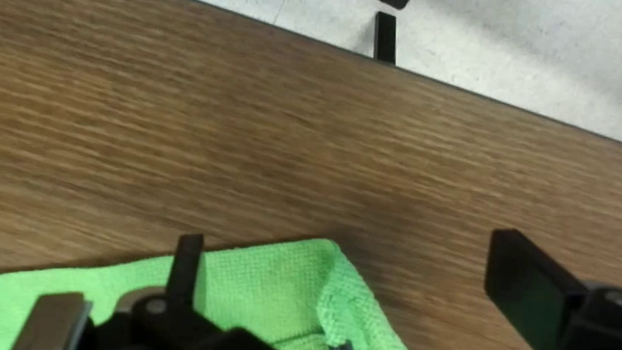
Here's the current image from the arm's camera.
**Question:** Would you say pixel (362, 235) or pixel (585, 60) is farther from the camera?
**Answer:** Pixel (585, 60).

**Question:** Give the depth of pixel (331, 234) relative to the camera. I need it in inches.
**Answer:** 8 inches.

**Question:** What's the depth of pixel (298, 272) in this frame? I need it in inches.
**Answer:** 8 inches.

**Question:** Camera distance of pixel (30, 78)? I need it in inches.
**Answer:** 7 inches.

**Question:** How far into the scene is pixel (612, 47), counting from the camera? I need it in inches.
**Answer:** 35 inches.

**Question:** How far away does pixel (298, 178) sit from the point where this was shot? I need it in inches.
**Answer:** 7 inches.

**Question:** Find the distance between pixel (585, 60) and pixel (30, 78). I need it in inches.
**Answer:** 36 inches.

